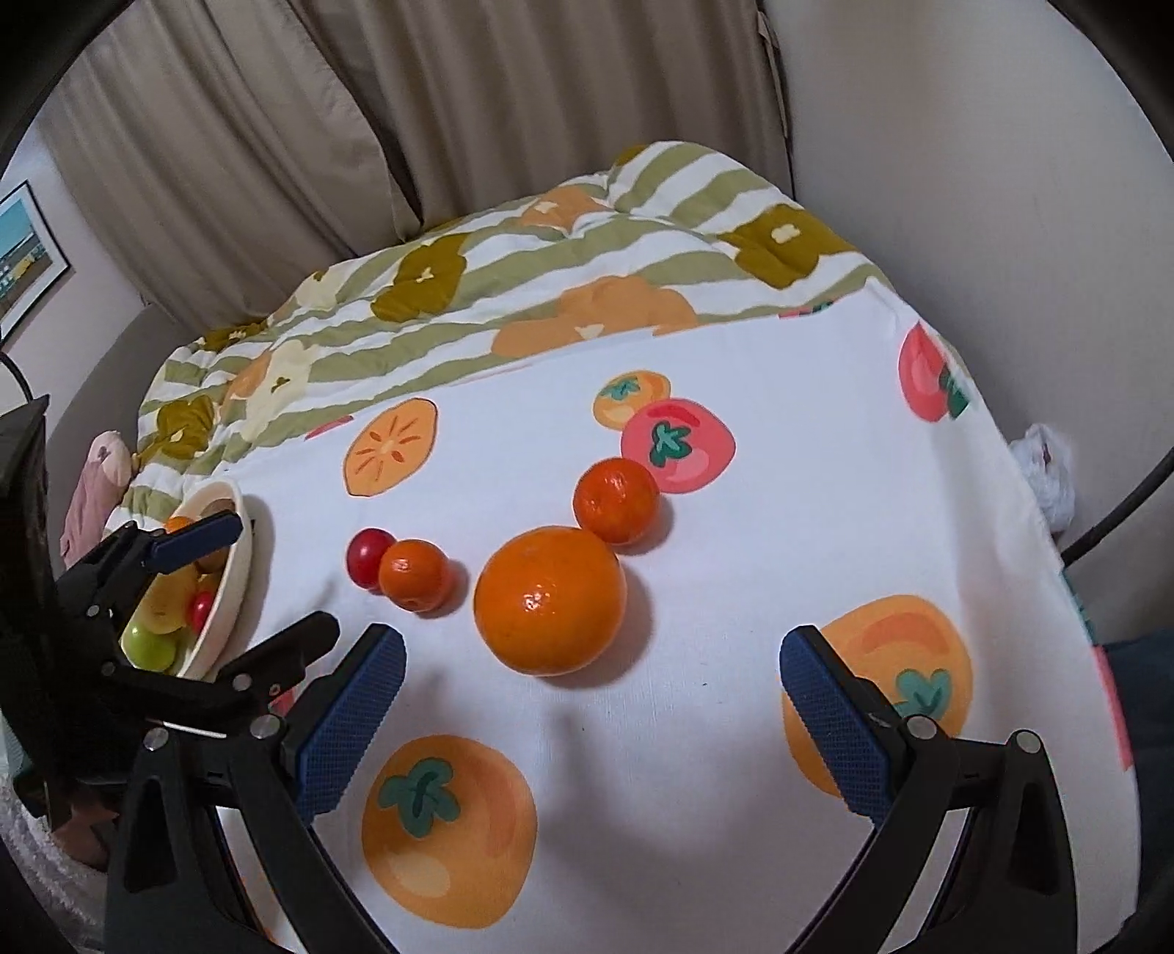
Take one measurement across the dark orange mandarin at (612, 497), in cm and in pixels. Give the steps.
Physical span ≈ 3.7 cm
Edge pixels: (580, 478), (654, 522)
Span in the image = sqrt((654 - 580)^2 + (522 - 478)^2) = 86 px
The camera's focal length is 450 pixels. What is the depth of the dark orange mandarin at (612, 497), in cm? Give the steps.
Distance from the camera = focal length * physical span / span in the image = 450 * 3.7 / 86 = 19.4 cm
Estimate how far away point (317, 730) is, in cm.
6.5
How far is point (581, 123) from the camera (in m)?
0.866
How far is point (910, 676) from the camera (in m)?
0.139
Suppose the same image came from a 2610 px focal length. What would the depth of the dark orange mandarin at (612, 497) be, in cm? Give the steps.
Distance from the camera = focal length * physical span / span in the image = 2610 * 3.7 / 86 = 112.3 cm
